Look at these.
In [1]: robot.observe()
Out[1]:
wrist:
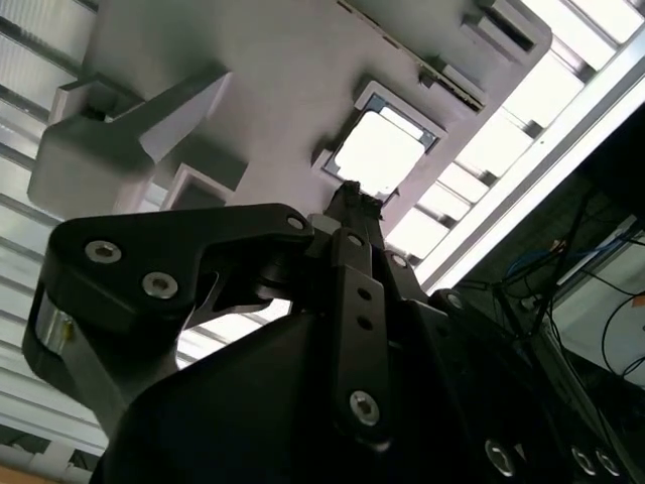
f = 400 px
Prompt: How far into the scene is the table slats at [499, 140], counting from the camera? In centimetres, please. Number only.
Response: 25.4

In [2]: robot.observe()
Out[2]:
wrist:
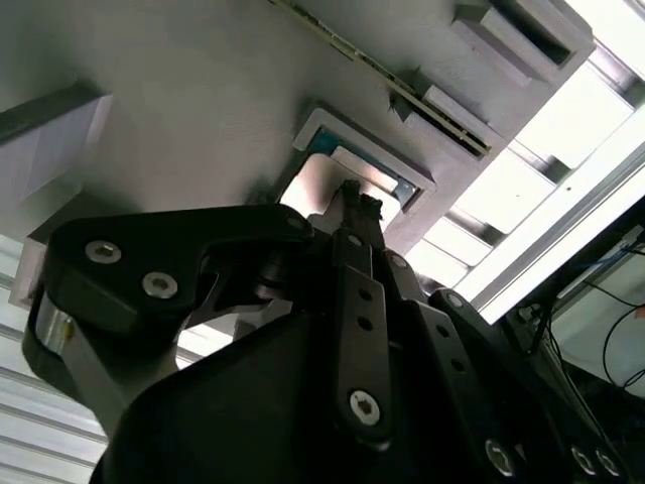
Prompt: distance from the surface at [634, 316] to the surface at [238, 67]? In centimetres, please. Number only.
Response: 140.6

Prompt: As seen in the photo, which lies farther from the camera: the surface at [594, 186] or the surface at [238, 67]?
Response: surface at [594, 186]

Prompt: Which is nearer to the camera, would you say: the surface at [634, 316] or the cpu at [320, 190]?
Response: cpu at [320, 190]

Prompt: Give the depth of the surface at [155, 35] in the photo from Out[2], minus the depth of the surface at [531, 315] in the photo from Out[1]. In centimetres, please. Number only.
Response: -98.0

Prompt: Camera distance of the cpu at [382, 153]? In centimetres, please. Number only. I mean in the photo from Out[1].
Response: 23.8

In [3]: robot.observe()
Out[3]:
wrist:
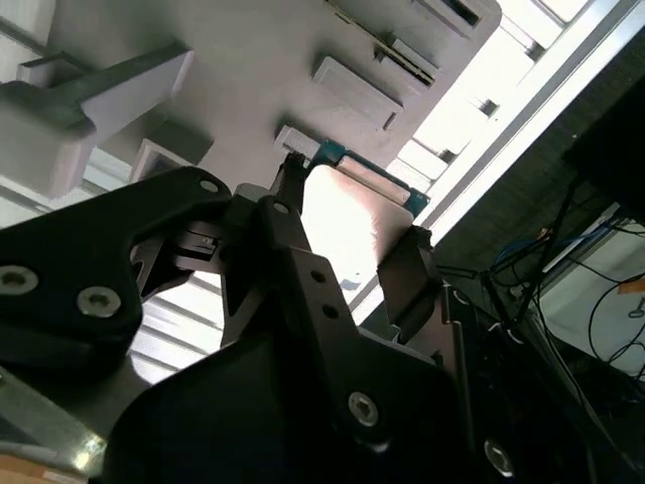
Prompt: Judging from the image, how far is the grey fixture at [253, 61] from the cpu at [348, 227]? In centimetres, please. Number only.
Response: 14.9

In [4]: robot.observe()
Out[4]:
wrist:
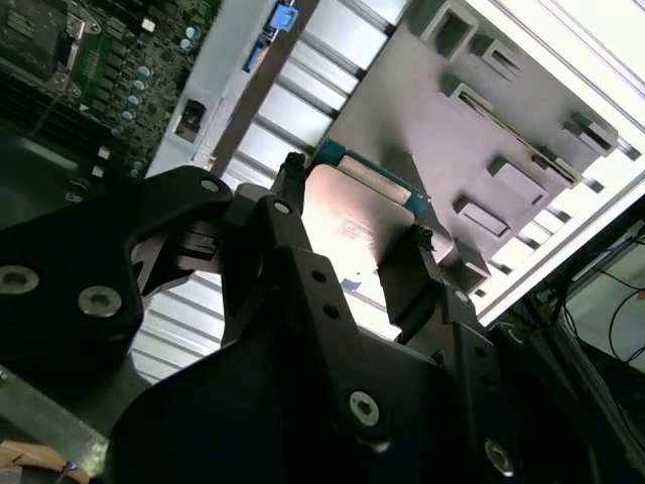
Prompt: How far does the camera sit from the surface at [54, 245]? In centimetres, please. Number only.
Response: 6.8

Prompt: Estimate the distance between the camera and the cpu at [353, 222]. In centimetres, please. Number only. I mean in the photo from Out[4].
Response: 14.5

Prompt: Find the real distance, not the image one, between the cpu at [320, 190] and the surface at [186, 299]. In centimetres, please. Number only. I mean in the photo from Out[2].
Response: 9.4

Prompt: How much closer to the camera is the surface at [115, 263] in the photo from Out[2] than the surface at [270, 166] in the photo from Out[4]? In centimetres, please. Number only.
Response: 30.7

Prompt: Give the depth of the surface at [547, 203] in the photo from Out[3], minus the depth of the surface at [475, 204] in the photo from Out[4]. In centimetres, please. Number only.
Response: 84.3

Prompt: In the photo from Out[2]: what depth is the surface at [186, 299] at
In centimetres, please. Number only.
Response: 7.4

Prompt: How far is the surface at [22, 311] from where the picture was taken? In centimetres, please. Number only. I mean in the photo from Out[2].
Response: 22.4

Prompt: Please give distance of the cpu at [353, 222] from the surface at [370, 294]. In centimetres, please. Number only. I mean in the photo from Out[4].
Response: 32.9

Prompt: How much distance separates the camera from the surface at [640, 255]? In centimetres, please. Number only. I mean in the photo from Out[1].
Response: 110.9

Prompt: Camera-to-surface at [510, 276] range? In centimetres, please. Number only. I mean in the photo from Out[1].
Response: 122.2

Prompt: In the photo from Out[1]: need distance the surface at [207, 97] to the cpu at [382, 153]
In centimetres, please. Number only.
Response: 10.3

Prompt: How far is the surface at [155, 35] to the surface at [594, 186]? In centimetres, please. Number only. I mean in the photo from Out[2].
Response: 19.2

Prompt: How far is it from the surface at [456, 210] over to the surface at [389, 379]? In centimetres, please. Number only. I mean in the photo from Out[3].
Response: 24.3

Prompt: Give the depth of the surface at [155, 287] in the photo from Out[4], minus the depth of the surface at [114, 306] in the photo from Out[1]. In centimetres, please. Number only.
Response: 3.0

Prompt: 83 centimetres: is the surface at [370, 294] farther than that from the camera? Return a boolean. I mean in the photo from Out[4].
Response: false

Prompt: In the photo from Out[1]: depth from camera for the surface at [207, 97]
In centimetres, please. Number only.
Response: 20.8

